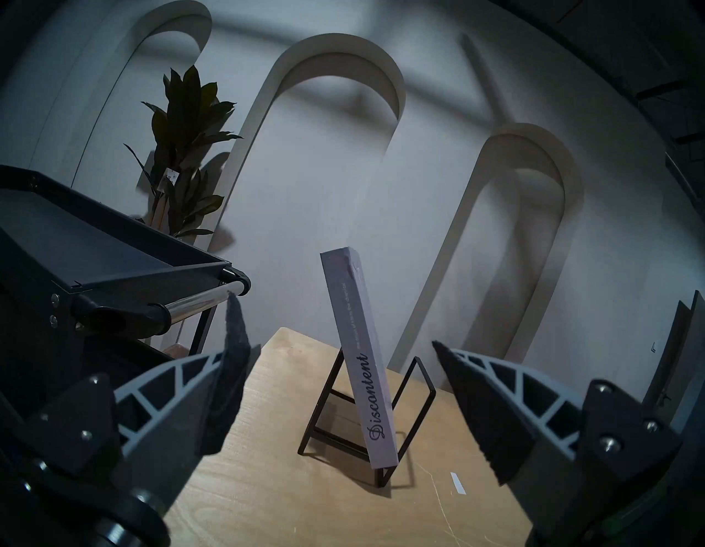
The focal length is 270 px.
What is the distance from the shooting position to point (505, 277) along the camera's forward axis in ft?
5.587

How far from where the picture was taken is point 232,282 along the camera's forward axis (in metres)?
0.437

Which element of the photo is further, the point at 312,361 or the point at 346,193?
the point at 346,193

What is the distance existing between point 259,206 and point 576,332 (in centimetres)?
219.7

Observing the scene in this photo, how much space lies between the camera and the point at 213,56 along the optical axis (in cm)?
137.1

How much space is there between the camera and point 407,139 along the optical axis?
1.442 metres

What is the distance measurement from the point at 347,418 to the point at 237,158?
1.581 meters

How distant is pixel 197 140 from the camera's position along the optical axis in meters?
1.277

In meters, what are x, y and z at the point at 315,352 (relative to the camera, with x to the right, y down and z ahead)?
(-0.076, 0.182, 0.608)

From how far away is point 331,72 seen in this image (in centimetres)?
158.3

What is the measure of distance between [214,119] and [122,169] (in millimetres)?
966

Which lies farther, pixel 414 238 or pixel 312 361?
pixel 414 238

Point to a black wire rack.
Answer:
(338, 442)

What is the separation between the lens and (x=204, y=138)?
125.4 centimetres

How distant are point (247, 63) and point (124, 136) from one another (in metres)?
1.036

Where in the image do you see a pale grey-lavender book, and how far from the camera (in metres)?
(360, 359), 0.262 metres

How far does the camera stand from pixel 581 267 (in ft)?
4.968

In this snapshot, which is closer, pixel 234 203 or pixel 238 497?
pixel 238 497

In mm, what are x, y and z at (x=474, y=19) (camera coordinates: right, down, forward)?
(816, -1645, 1394)
